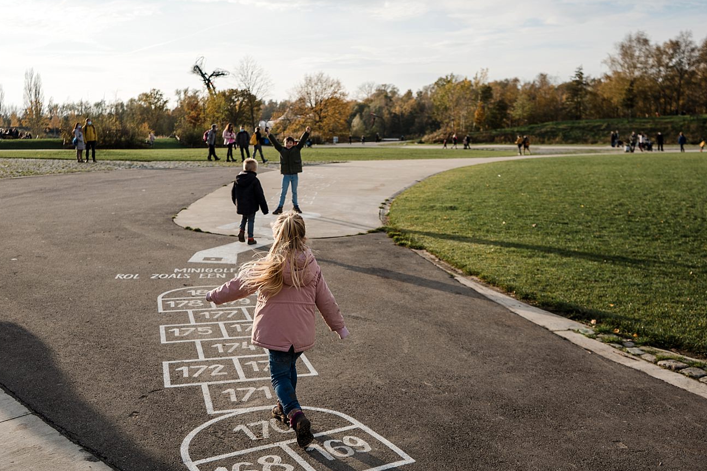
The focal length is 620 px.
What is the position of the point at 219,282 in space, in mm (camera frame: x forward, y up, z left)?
(9314, -711, 2019)

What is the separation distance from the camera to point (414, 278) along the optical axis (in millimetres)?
9997

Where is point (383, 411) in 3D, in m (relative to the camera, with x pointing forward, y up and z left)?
(5.33, -1.52, -0.26)

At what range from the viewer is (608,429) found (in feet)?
16.8

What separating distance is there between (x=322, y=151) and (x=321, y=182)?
30670 millimetres

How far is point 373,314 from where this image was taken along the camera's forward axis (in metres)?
8.06

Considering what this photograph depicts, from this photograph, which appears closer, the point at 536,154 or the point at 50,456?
the point at 50,456

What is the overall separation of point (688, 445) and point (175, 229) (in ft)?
35.7

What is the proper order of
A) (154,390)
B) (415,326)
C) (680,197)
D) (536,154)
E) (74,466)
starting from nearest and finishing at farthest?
(74,466) < (154,390) < (415,326) < (680,197) < (536,154)

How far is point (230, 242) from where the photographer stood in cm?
1227

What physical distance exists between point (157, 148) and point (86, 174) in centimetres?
3028

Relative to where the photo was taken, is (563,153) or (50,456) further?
(563,153)

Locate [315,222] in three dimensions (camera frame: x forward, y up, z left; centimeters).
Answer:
(1467, 31, 91)

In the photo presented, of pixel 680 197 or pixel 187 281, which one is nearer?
pixel 187 281

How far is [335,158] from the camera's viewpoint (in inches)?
1580

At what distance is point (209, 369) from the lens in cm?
615

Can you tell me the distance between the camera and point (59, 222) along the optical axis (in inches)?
542

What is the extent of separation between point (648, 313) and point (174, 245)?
823 centimetres

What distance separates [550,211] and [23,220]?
13.0 meters

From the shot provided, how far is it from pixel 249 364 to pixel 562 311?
4.58 m

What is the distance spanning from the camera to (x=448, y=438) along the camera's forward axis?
4895 mm

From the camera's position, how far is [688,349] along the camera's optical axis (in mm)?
7192

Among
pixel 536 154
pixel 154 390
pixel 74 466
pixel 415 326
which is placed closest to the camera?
pixel 74 466
